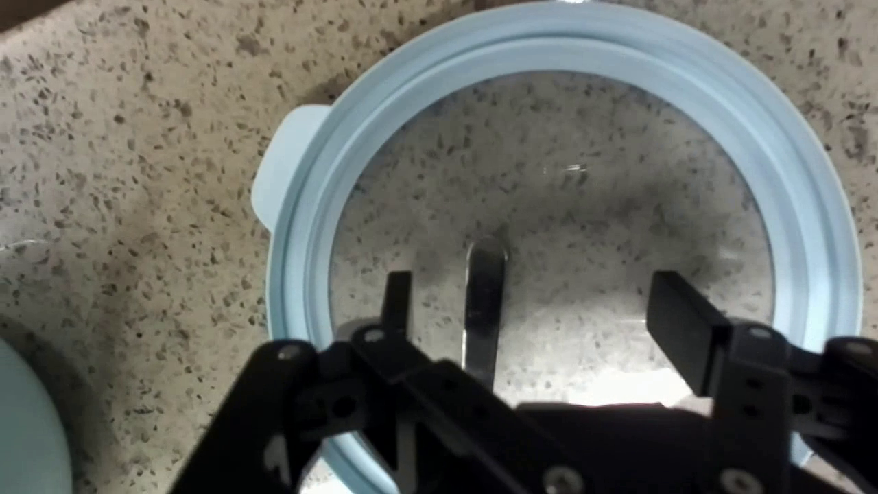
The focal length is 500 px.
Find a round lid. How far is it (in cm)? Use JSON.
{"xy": [301, 272], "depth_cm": 17.6}
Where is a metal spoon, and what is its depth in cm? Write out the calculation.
Position in the image: (484, 309)
Endpoints: (464, 312), (501, 314)
Size in the image = sqrt((501 - 464)^2 + (314 - 312)^2) = 37 px
Real size: about 1.3 cm
Distance from the camera = focal length * real size / size in the image = 500 * 1.3 / 37 = 17.6 cm
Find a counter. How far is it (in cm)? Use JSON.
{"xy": [151, 171], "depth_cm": 18.7}
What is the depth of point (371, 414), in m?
0.118
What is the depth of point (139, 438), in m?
0.195
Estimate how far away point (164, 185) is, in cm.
18.7
